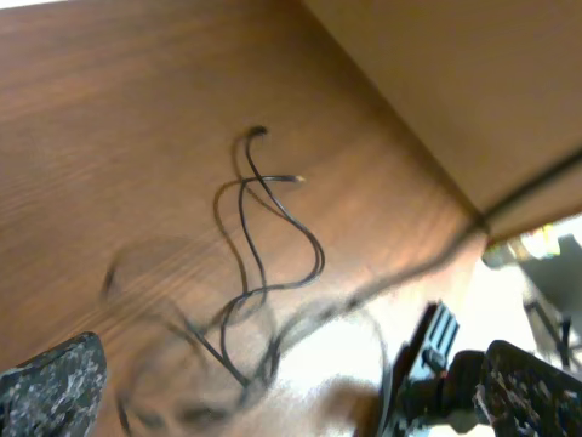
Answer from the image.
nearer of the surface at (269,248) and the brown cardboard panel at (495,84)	the surface at (269,248)
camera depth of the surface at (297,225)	0.625 m
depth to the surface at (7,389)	0.067 m
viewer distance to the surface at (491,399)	0.091 m
